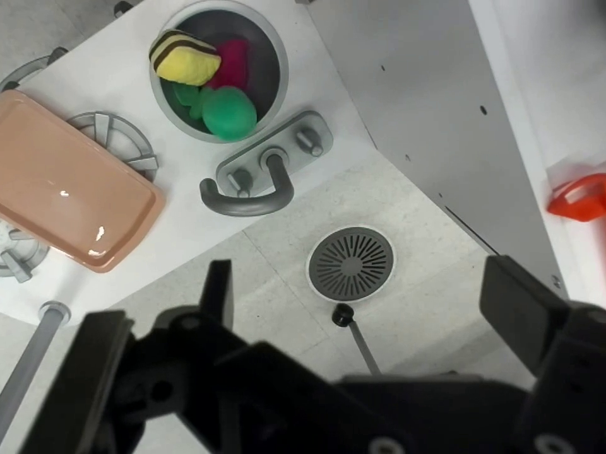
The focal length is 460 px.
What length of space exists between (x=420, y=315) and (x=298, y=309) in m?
0.35

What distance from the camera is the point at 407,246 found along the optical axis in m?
1.23

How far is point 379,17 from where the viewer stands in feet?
0.96

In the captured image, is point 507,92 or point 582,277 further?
point 582,277

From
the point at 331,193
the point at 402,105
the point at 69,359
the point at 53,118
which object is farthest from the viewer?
the point at 331,193

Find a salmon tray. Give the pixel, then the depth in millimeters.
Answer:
[56, 180], 552 millimeters

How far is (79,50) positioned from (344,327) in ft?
3.12

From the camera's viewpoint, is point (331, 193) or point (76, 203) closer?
point (76, 203)

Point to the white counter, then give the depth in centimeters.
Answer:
[118,82], 53.5 centimeters

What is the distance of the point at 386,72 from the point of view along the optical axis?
355 millimetres

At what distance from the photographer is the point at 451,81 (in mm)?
247

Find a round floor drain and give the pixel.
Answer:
(351, 263)

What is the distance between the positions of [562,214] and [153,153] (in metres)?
0.47

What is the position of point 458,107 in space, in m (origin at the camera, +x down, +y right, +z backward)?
(-0.065, 0.084, -0.256)

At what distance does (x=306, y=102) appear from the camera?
1.897 ft

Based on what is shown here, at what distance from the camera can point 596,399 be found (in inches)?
3.33

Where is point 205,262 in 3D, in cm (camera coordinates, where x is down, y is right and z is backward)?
(9.3, -25.5, -119.3)

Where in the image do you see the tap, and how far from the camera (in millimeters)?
[280, 188], 485 millimeters

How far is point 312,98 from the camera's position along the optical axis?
577 mm

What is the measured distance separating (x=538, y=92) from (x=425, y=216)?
100.6 centimetres

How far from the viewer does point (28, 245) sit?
1.996ft
